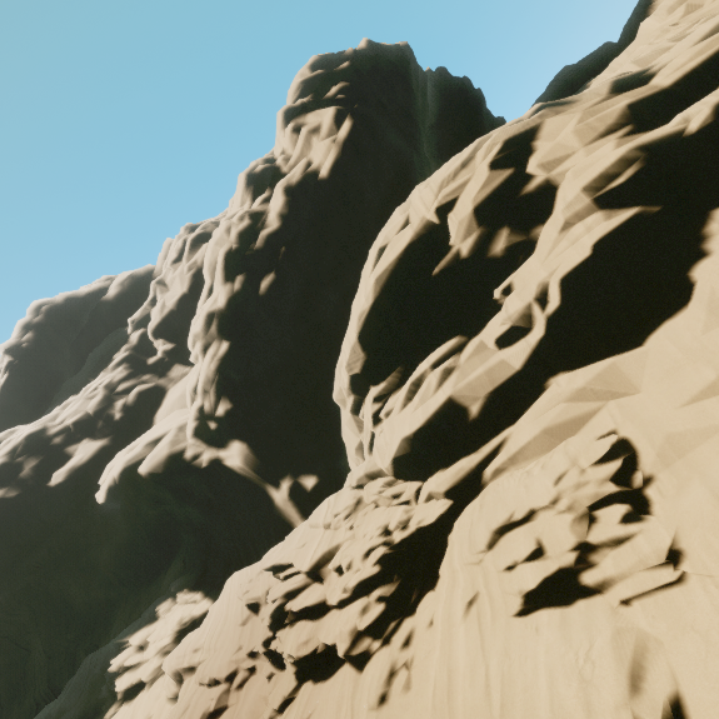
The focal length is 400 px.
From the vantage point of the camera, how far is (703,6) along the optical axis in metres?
18.7

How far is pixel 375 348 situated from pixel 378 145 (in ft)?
76.4

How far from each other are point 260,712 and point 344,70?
158 ft

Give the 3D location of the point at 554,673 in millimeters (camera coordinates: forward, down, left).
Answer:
(7230, 5789, -3606)

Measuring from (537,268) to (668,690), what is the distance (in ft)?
35.0

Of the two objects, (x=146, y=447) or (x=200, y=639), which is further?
(x=146, y=447)

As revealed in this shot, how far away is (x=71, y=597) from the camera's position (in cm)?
3948

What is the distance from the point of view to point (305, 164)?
3507 centimetres

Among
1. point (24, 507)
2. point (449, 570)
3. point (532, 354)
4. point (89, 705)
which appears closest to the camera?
point (449, 570)

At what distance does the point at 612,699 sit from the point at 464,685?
132 inches

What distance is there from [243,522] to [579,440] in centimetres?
2740

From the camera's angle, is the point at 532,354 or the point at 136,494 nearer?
the point at 532,354

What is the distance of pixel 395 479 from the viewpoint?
52.9 feet

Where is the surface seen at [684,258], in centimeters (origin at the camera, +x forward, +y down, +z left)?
(1028, -266, -853)

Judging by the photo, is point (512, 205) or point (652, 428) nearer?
point (652, 428)

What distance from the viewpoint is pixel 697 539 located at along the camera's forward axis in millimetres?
7449

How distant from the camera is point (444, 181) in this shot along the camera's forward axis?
629 inches

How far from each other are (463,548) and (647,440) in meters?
5.54

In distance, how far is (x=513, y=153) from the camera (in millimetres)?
14065

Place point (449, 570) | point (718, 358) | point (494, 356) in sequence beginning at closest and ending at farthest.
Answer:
point (718, 358), point (449, 570), point (494, 356)

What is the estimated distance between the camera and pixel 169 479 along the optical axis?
111 feet

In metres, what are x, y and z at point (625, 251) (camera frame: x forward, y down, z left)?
(11.20, -3.06, -7.58)

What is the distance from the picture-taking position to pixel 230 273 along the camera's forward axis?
119 ft
